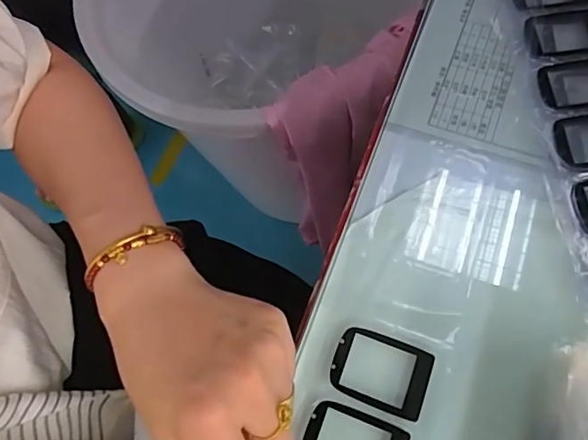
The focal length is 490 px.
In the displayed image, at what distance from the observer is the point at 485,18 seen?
33.3 cm

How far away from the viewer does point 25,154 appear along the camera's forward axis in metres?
0.340

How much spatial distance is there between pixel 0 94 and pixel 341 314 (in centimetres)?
23.6

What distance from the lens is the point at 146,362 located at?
9.61 inches

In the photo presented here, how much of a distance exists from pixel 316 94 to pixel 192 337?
371 mm

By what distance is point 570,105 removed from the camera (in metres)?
0.301

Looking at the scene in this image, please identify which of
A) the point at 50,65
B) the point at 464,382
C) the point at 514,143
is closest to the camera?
the point at 464,382

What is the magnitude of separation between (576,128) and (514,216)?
0.071 metres

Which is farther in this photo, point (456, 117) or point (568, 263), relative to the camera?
point (456, 117)

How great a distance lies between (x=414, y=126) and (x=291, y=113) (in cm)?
24.4

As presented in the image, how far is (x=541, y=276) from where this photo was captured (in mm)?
279

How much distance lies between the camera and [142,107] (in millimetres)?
587

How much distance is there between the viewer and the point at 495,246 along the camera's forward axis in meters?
0.291

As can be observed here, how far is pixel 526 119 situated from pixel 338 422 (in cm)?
21.7

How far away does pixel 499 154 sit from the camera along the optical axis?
0.305 meters

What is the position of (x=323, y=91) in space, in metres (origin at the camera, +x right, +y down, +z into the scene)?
(0.034, -0.147, 0.547)

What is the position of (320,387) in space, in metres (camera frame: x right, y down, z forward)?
(0.015, 0.089, 0.274)

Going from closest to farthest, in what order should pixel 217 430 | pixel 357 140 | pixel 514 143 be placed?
1. pixel 217 430
2. pixel 514 143
3. pixel 357 140

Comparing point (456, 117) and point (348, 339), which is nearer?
point (348, 339)

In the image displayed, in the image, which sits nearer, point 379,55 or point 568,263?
point 568,263

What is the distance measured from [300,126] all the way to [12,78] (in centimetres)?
30.3

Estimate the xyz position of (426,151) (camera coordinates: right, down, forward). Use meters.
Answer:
(0.087, -0.045, 0.314)

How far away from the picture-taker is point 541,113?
1.000 feet
